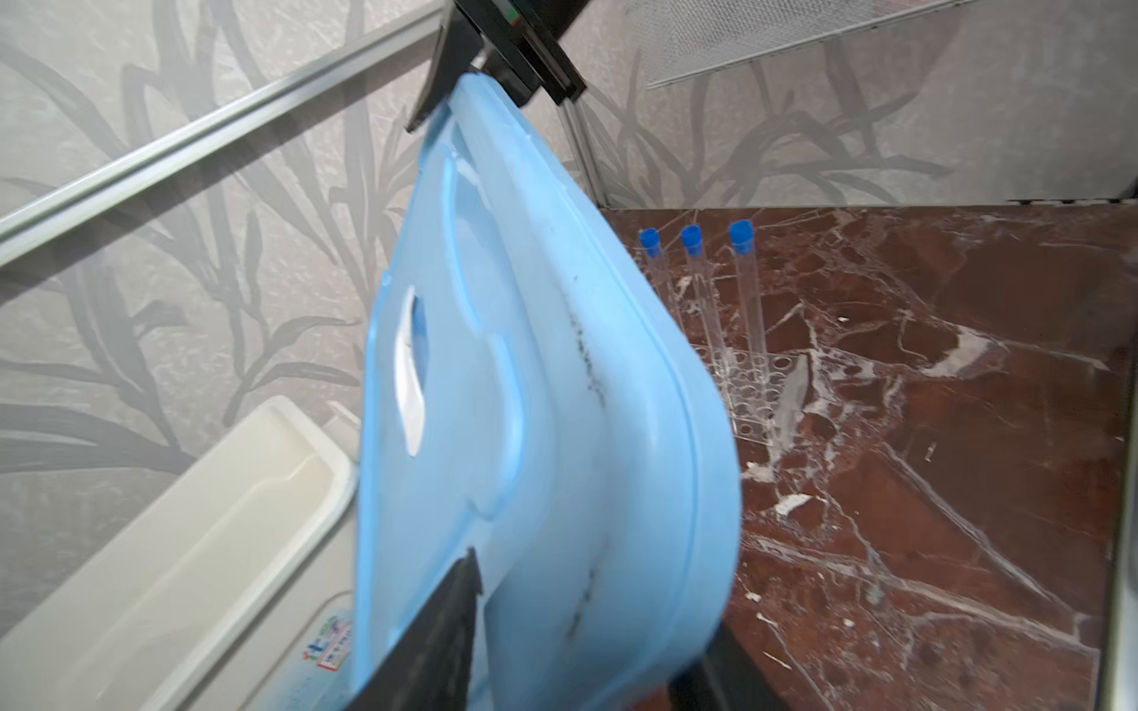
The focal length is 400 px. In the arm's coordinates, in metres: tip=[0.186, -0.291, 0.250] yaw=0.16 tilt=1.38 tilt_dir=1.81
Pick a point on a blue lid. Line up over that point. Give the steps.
Blue lid: at (741, 228)
Going straight down, the gripper lands: below the image
Offset right in the image ≈ 0.118 m
Offset up in the image ≈ 0.247 m
Image right, in the arm's axes = (cos(yaw), sin(yaw)) = (cos(0.16), sin(0.16)) = (0.987, 0.159)
Image up, in the arm's axes = (-sin(yaw), cos(yaw)) = (-0.159, 0.987)
Move = offset right · image right + offset up · image up = 0.118 · (0.987, 0.159) + 0.247 · (-0.159, 0.987) = (0.077, 0.263) m
Target = tip + move = (0.186, -0.291) + (0.077, 0.263) = (0.263, -0.028) m
Length of the move = √(0.077² + 0.263²) = 0.274 m
Lined up already (within 0.02 m)? 0.274 ≥ 0.02, so no
